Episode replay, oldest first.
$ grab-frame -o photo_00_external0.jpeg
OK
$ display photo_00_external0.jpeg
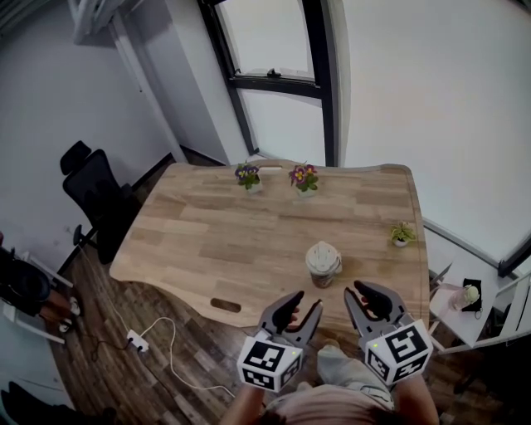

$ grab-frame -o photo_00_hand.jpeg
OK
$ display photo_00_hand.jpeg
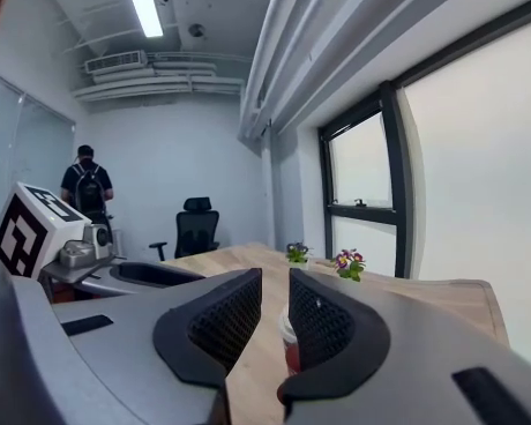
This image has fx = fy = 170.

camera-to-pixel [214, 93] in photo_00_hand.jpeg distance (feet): 8.2
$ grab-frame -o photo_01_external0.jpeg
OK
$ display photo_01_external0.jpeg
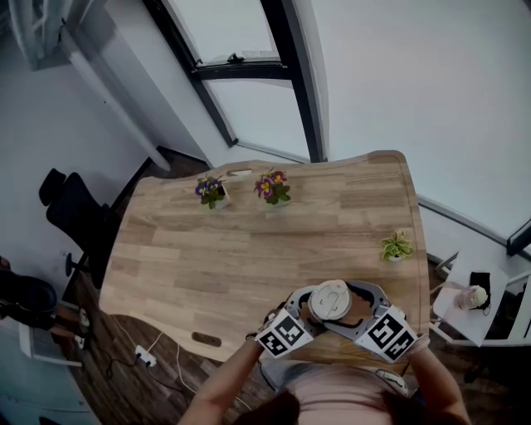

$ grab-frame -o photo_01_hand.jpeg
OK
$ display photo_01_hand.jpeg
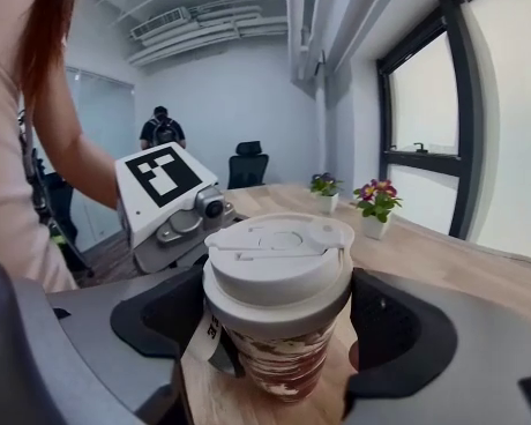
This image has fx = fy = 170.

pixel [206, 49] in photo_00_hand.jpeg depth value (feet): 6.2
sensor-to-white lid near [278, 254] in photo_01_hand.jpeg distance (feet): 0.3
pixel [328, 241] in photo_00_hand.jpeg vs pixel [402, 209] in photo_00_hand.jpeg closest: pixel [402, 209] in photo_00_hand.jpeg
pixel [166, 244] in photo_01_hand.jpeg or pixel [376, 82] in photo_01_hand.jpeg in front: pixel [166, 244] in photo_01_hand.jpeg
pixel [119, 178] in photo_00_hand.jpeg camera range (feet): 7.5
